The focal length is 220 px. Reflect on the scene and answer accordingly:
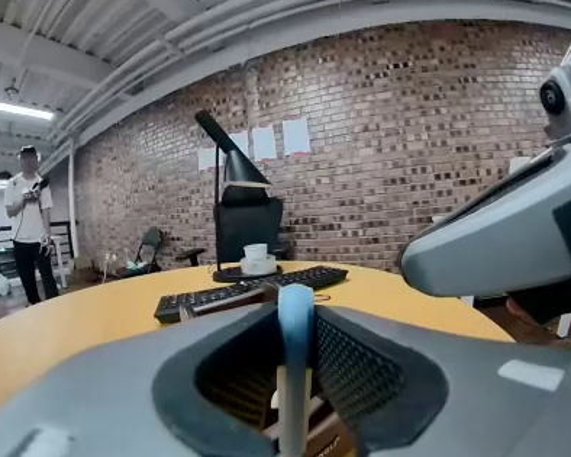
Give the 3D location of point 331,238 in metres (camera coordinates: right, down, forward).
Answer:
(0.364, 0.085, 1.731)

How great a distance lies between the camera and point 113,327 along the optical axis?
0.370m

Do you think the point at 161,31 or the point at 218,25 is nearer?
the point at 218,25

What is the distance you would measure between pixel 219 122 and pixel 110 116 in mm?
2362

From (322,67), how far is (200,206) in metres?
1.779

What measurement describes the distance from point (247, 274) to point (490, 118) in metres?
2.002

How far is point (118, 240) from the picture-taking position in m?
2.884

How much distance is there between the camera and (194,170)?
216.9 cm

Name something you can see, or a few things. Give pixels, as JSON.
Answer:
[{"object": "box", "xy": [322, 451]}, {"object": "utility knife", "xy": [294, 372]}]

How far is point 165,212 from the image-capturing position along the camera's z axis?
240.7 centimetres

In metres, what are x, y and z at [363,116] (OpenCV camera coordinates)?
(0.607, -0.866, 1.508)

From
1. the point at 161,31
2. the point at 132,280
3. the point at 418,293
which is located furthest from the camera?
the point at 161,31

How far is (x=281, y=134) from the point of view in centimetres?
176.9

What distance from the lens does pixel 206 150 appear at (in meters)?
2.084

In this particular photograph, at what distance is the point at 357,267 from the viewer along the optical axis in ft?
2.118

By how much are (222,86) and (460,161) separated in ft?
7.490

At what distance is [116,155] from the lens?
2704 mm

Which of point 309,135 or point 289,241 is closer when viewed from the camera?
point 309,135
